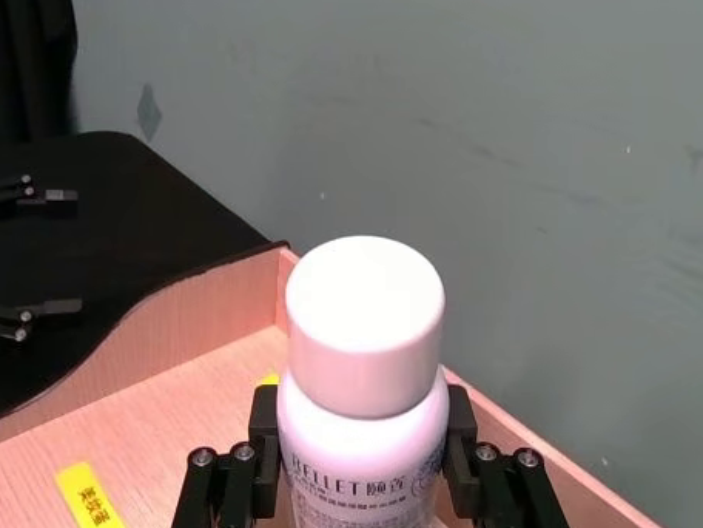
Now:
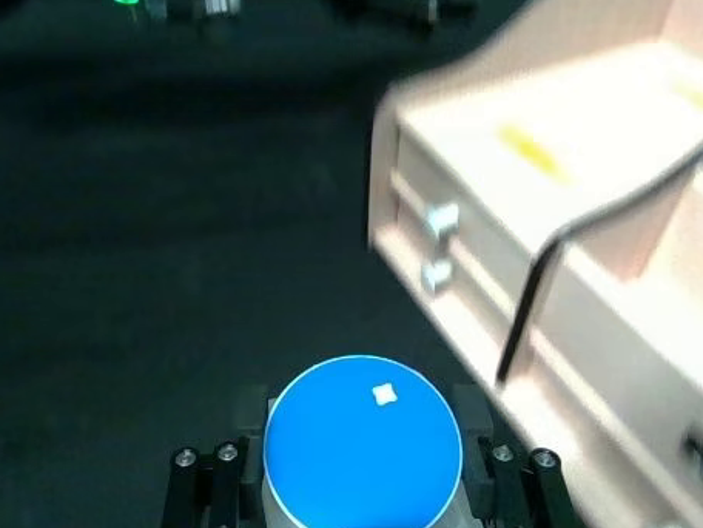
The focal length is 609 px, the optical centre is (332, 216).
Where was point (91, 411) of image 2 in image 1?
out of view
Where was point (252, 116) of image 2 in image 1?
out of view
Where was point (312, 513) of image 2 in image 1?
out of view
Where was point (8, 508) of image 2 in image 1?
out of view
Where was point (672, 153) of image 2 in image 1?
hidden
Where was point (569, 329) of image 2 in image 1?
out of view
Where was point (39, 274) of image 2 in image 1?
out of view
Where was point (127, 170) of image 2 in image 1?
out of view
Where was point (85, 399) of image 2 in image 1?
out of view
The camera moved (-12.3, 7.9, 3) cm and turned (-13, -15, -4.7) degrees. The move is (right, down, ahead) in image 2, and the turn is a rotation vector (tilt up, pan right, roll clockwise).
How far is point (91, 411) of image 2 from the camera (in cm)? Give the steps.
Match in image 1: out of view, so can't triangulate
Depth by eye ≈ 26.2 cm
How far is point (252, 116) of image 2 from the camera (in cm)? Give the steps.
Match in image 1: out of view, so can't triangulate
Depth by eye ≈ 43.2 cm
